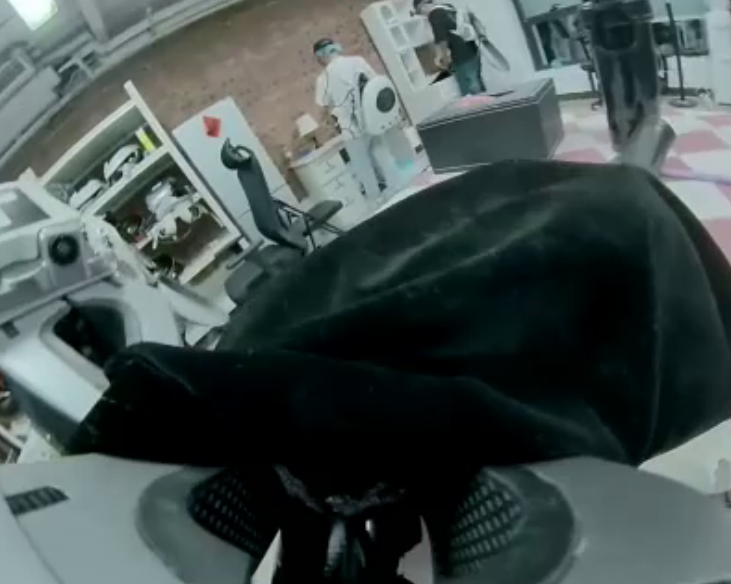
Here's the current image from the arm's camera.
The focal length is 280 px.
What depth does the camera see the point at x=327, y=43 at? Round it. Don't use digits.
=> one hundred seventy-seven centimetres
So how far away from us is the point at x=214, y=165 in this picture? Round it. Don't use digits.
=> one hundred ninety-two centimetres
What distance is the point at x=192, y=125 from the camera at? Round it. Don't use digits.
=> one hundred seventy-four centimetres
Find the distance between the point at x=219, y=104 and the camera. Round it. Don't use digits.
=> one hundred seventy-nine centimetres
